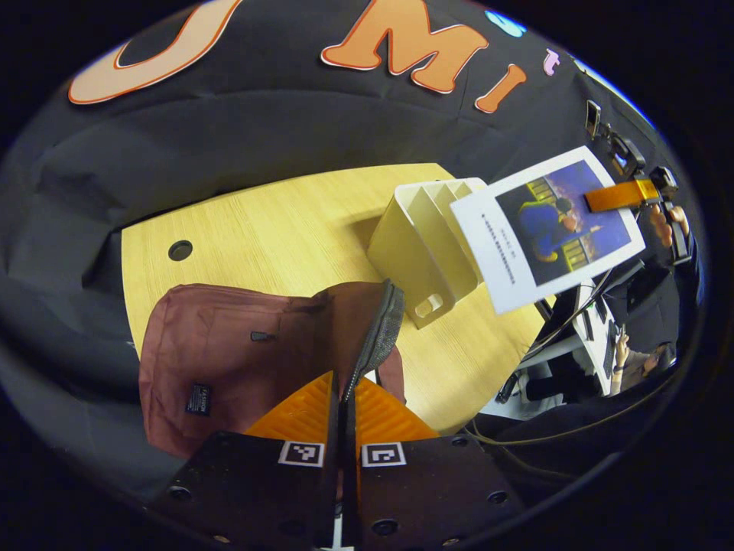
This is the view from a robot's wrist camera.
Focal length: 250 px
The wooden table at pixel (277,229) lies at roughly 20.4 inches from the camera.
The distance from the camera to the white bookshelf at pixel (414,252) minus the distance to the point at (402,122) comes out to -4.0 inches.
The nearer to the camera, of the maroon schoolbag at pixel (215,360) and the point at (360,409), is the point at (360,409).
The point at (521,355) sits 21.4 inches from the camera.
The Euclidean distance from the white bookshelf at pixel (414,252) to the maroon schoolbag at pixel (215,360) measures 14.7 inches.
